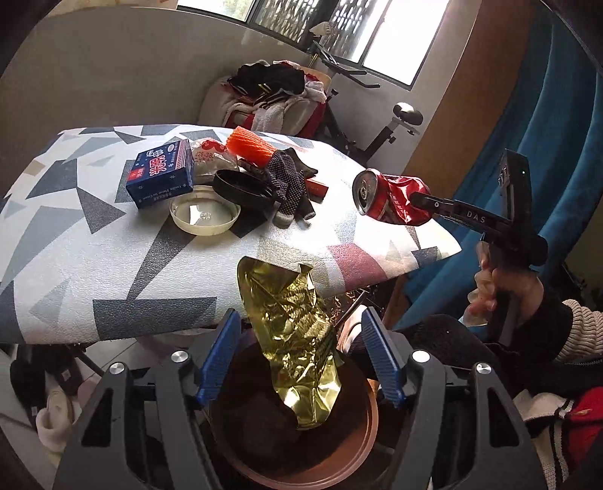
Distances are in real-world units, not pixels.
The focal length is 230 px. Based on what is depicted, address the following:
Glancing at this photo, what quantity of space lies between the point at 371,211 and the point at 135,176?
0.28 m

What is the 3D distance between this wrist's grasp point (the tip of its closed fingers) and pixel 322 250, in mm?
173

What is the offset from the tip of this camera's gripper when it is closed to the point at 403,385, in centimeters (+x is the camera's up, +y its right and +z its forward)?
(-1.2, 3.6, -6.6)

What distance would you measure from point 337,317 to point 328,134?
1187 mm

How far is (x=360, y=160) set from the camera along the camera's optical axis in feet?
4.58

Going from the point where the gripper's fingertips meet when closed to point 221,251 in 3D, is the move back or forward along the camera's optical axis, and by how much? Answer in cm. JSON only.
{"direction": "forward", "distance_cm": 10.6}

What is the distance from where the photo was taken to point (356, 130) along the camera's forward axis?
1540 mm

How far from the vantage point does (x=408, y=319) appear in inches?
31.73

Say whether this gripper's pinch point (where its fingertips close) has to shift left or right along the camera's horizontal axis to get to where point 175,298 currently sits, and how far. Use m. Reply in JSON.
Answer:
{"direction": "left", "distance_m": 0.108}

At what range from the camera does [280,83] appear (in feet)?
3.08

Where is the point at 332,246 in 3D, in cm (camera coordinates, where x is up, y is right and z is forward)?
(0.6, 4.4, 31.1)

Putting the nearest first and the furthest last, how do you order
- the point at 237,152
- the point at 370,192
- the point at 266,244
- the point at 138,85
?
the point at 370,192 < the point at 266,244 < the point at 237,152 < the point at 138,85

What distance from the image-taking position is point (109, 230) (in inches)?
7.69

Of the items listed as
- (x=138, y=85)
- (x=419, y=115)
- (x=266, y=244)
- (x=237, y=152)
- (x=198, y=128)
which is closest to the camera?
(x=266, y=244)

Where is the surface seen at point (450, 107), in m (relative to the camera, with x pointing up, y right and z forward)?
(0.678, 0.710, 0.765)

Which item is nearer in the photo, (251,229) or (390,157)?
(251,229)

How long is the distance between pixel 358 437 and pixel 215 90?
1.52 metres

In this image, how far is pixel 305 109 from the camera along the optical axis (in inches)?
41.46

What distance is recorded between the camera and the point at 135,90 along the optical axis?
695 mm

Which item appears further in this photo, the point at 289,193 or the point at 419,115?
the point at 419,115

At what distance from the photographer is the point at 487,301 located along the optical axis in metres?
0.20

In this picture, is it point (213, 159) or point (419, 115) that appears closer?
point (213, 159)

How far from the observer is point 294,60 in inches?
53.47

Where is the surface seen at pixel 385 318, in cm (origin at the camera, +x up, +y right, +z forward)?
(-29.4, 37.3, 93.5)

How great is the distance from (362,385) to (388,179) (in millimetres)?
321

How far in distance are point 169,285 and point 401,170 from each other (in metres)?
1.56

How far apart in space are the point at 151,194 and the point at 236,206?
0.11 metres
